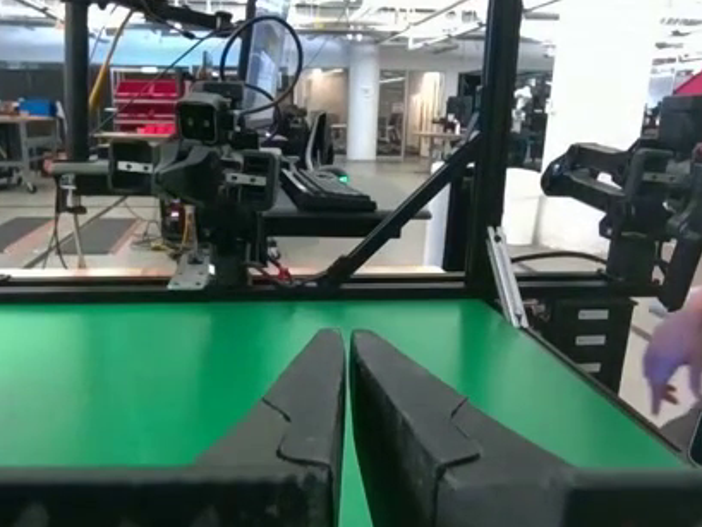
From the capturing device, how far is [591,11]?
386.4 cm

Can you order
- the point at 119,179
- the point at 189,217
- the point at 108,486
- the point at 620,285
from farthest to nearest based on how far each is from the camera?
1. the point at 620,285
2. the point at 189,217
3. the point at 119,179
4. the point at 108,486

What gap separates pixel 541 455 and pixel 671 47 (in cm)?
548.5

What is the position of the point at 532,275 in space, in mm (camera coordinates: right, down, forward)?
(277, 18, 886)

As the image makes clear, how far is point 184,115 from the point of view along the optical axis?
0.583m

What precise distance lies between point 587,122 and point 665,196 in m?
3.535

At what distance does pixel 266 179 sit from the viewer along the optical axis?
59.4 cm

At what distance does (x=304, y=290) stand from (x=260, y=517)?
770 millimetres

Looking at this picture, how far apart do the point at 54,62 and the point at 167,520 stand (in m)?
5.832

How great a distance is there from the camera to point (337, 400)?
0.245 ft

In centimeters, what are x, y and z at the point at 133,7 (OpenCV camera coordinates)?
(-48.5, -56.9, 118.0)

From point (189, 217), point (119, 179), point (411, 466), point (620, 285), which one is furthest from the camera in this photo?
point (620, 285)

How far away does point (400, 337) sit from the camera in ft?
2.239

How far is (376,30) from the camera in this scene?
15.559 feet

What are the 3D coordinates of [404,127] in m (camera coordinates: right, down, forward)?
(0.452, -1.191, 4.931)

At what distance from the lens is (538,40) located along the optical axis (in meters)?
4.503

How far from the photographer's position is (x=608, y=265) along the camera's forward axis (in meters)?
0.905

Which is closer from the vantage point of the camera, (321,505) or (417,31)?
(321,505)

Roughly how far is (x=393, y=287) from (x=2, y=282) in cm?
57.3

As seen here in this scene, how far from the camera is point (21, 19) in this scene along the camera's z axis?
461.3 centimetres

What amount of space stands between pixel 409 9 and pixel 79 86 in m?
4.091

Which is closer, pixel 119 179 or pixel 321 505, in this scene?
pixel 321 505

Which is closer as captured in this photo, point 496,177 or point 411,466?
point 411,466
